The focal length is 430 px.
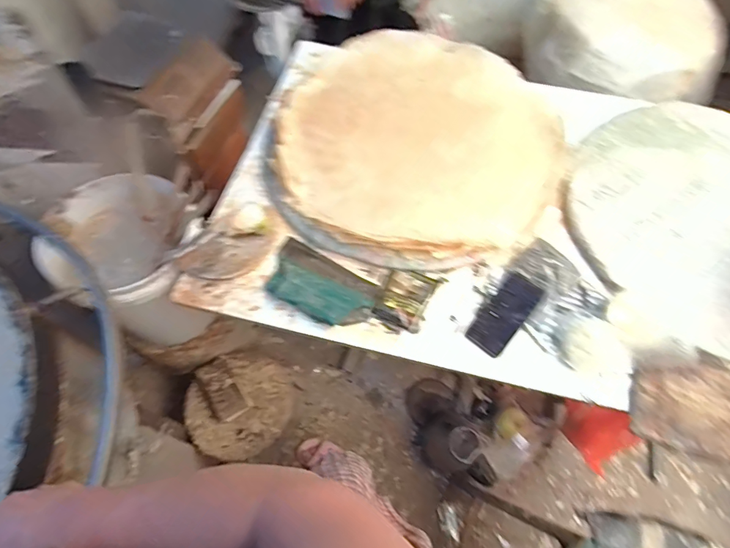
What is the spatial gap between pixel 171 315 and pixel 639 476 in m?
1.417

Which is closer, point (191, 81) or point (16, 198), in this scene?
point (16, 198)

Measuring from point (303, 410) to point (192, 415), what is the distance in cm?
34.8

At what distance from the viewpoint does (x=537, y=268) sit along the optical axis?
2.634 ft

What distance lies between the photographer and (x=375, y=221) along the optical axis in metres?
0.852

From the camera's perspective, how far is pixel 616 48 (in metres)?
1.451

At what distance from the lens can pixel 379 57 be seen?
1072 mm

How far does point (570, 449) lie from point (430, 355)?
35.48 inches

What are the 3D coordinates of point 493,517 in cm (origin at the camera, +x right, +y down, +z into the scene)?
(36.6, 69.2, 121.9)

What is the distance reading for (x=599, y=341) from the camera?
2.483ft

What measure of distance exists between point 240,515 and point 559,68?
173.7 cm

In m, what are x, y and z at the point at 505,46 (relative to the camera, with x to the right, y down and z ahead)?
(0.601, -0.971, 1.829)

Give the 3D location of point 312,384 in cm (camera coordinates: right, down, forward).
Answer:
(-16.8, 35.1, 136.5)

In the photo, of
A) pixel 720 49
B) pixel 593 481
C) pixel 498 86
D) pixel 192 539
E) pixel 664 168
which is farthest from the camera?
pixel 720 49

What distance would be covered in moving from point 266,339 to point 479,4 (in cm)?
173.6

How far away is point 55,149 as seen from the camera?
0.917 m

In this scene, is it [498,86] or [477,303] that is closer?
[477,303]

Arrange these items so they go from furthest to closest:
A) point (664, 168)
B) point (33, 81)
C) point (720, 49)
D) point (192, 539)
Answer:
point (720, 49), point (664, 168), point (33, 81), point (192, 539)

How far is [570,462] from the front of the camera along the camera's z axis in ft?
4.253

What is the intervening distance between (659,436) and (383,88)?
891 millimetres

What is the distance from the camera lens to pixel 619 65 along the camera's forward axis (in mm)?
1450

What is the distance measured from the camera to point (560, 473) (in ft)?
4.197

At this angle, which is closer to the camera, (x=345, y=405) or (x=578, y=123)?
(x=578, y=123)
